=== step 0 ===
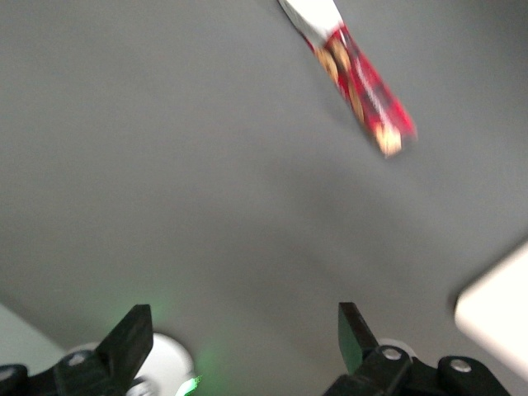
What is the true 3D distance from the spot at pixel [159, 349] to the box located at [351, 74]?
approx. 0.606 m
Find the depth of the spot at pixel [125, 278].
approx. 0.629 m
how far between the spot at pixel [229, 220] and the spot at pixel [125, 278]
approx. 0.263 m
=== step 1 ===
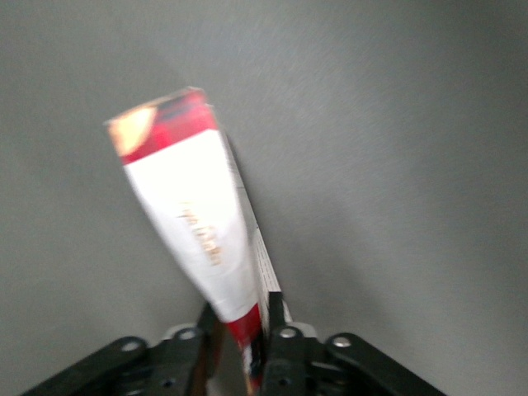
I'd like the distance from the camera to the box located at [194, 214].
approx. 0.109 m
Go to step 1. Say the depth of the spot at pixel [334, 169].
approx. 0.211 m
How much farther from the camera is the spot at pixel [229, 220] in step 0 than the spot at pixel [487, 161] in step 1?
0.332 m
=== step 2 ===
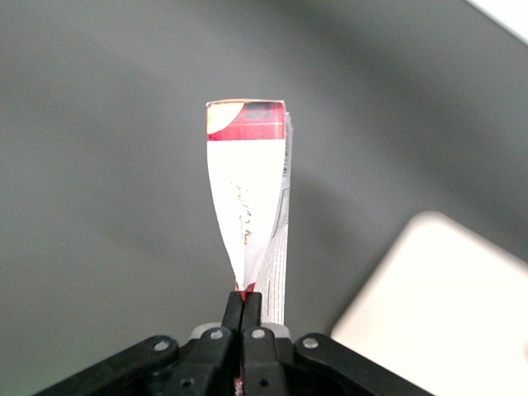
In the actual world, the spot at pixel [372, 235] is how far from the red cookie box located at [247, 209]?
approx. 0.360 m
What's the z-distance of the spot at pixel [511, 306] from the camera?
approx. 0.471 m
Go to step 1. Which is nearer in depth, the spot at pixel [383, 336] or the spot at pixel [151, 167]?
the spot at pixel [151, 167]
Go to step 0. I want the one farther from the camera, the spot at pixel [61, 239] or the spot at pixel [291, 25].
the spot at pixel [61, 239]
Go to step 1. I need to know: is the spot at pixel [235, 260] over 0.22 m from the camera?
no
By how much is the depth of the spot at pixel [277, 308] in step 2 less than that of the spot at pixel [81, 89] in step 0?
0.321 m
